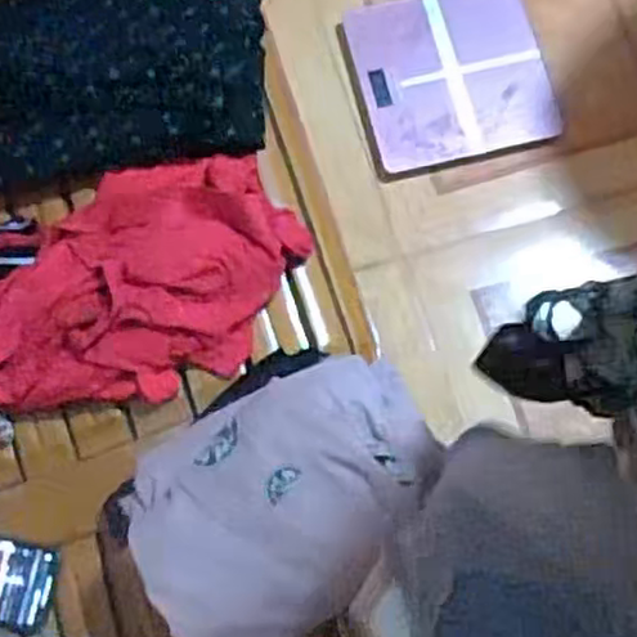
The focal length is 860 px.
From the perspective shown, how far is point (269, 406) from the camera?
703mm

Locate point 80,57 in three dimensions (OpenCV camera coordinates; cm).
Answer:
(-22.8, -24.8, 82.9)

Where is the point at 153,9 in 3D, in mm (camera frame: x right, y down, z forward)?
(-160, -297, 843)

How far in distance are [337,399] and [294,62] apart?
65.5 cm

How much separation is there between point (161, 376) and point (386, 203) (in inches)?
19.55

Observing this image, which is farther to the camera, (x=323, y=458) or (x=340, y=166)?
(x=340, y=166)

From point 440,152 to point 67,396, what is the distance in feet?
2.084

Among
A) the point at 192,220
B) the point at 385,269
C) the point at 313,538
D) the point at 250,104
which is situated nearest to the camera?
the point at 313,538

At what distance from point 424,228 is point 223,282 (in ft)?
1.475

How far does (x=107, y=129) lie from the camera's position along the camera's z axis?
849mm

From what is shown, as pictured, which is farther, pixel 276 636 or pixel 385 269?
pixel 385 269

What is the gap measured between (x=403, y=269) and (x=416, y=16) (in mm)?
371

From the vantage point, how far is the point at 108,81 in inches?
32.97

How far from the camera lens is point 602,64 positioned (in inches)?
48.64

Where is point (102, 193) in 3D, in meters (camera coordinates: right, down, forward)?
(-0.205, -0.118, 0.815)

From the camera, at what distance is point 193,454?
0.704 metres

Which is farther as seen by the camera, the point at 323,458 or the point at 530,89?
the point at 530,89

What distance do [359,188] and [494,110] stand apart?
0.216 m

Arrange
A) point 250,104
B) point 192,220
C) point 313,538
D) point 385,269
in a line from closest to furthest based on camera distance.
point 313,538 < point 192,220 < point 250,104 < point 385,269

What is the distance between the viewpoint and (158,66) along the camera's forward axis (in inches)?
33.10

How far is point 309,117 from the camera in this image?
119.1cm

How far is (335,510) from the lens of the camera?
672 mm

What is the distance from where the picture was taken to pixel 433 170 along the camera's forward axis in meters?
1.176
